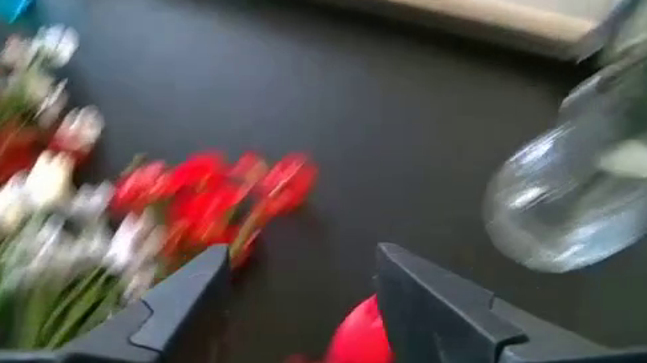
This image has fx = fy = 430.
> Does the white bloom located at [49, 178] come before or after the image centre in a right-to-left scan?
after
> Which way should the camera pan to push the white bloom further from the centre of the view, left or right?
right
